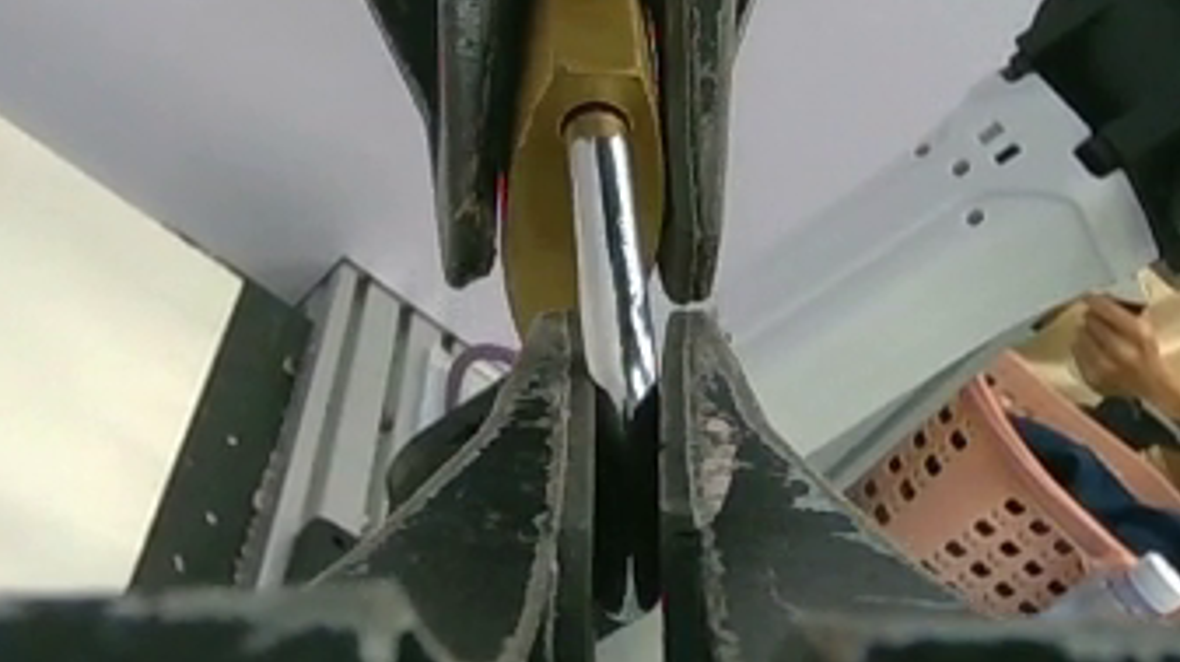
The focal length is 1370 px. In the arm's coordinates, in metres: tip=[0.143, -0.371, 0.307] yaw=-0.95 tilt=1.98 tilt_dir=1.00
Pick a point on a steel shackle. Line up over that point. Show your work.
Steel shackle: at (607, 229)
Spot straight below the gripper: (633, 338)
Offset right in the image ≈ -0.013 m
Offset up in the image ≈ -0.012 m (as if seen from straight overhead; perspective puts the point's pixel above the landing spot)
Image right, in the arm's axes = (cos(yaw), sin(yaw)) = (cos(-0.95), sin(-0.95)) = (0.582, -0.813)
Image up, in the arm's axes = (-sin(yaw), cos(yaw)) = (0.813, 0.582)
Move = offset right × image right + offset up × image up = -0.013 × (0.582, -0.813) + (-0.012) × (0.813, 0.582) = (-0.017, 0.004) m
Target = tip + move = (0.143, -0.371) + (-0.017, 0.004) = (0.126, -0.367) m
Length of the move = √((-0.017)² + 0.004²) = 0.017 m
Lined up to begin with (within 0.02 m)? 0.017 < 0.02, so yes
